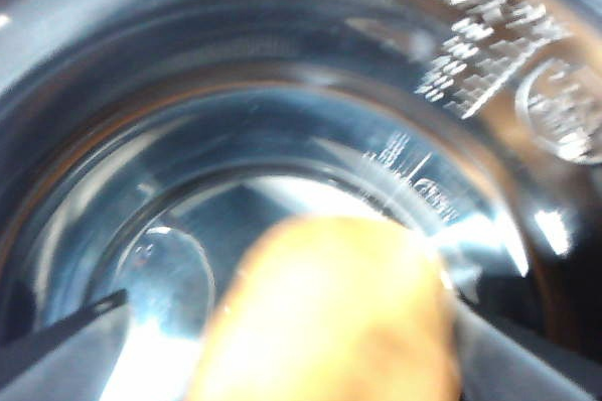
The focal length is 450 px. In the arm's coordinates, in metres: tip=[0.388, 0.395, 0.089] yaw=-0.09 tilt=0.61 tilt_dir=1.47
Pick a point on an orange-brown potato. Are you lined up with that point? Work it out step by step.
Orange-brown potato: pixel (329, 325)
Spot straight below the gripper: (287, 301)
Gap right in the image ≈ 0.008 m
Gap up in the image ≈ -0.007 m
Image right, in the arm's axes = (cos(yaw), sin(yaw)) = (cos(-0.09), sin(-0.09)) = (0.996, -0.090)
Image up, in the arm's axes = (-sin(yaw), cos(yaw)) = (0.090, 0.996)
Move = gap right × image right + gap up × image up = 0.008 × (0.996, -0.090) + (-0.007) × (0.090, 0.996) = (0.007, -0.008) m
Target = tip + move = (0.388, 0.395) + (0.007, -0.008) = (0.395, 0.387) m
Distance to move = √(0.007² + (-0.008)²) = 0.011 m
Lined up (within 0.02 m)? 0.011 < 0.02, so yes
